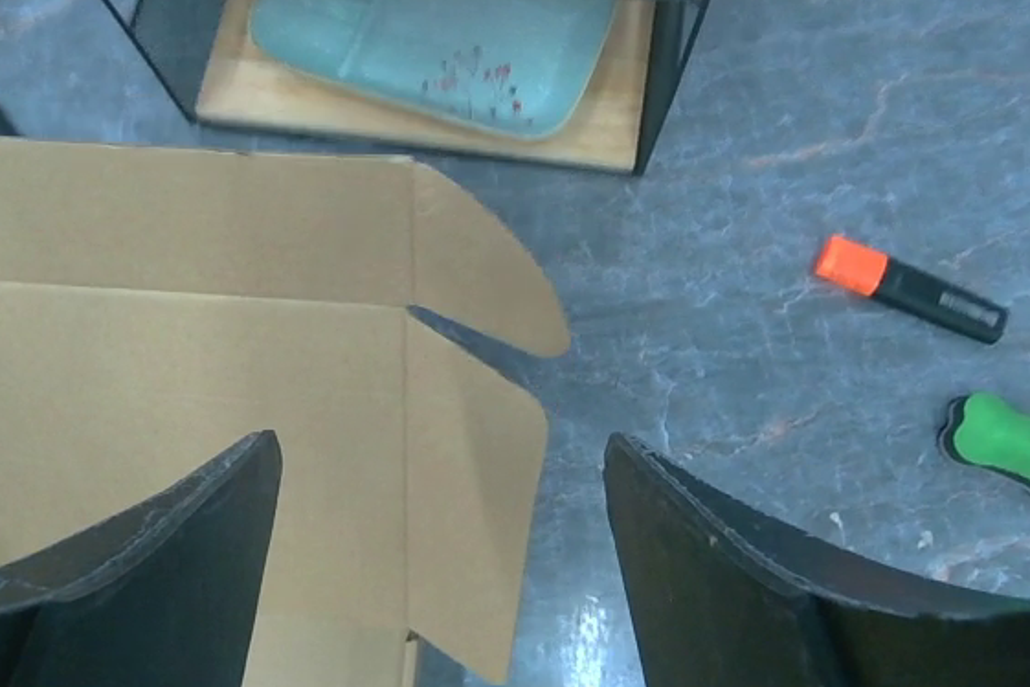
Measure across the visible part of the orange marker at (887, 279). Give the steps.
Real span ~ 10.8 cm
Opposite edges: (820, 253), (1005, 325)
Apparent span = sqrt((1005 - 820)**2 + (325 - 253)**2) = 199 px
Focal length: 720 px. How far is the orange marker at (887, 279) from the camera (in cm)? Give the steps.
Depth = focal length * real span / apparent span = 720 * 10.8 / 199 = 39.1 cm
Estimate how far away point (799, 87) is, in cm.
45.6
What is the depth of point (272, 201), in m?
0.21
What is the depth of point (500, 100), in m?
0.44
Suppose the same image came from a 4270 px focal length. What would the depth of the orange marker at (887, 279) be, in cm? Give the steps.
Depth = focal length * real span / apparent span = 4270 * 10.8 / 199 = 231.7 cm
